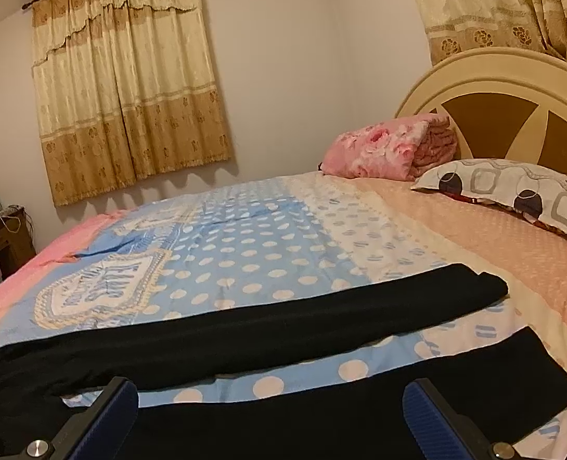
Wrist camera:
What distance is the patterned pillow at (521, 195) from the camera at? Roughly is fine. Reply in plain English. Measured from the camera, the patterned pillow at (521, 195) is 0.63 metres away.
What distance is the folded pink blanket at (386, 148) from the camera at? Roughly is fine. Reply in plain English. Measured from the camera, the folded pink blanket at (386, 148) is 1.22 metres away.
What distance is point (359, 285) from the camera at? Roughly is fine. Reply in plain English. Measured from the camera, point (359, 285) is 0.48 metres away.
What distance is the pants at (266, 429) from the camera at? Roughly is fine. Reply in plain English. Measured from the camera, the pants at (266, 429) is 0.24 metres away.
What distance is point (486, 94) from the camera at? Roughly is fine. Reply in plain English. Measured from the camera, point (486, 94) is 1.02 metres away.
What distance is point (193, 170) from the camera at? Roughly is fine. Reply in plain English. Measured from the camera, point (193, 170) is 2.38 metres away.
